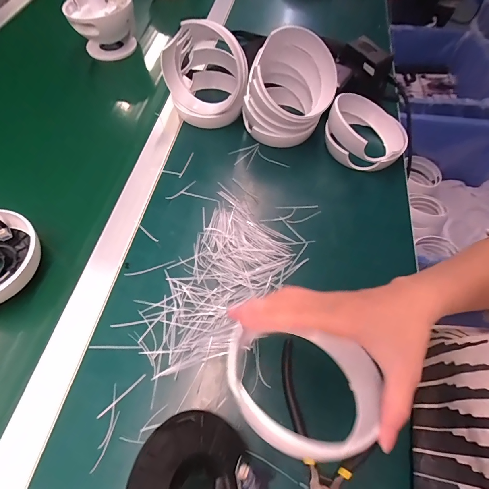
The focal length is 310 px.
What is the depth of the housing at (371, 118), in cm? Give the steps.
Opposite edges: (325, 135), (407, 135)
Actual size ≈ 11.9 cm
Apparent size = 407 - 325 = 82 px
Distance from the camera = focal length * actual size / apparent size = 310 * 11.9 / 82 = 45.0 cm
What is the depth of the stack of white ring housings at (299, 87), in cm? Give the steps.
Opposite edges: (289, 25), (289, 147)
Actual size ≈ 17.3 cm
Apparent size = 147 - 25 = 122 px
Distance from the camera = focal length * actual size / apparent size = 310 * 17.3 / 122 = 44.0 cm
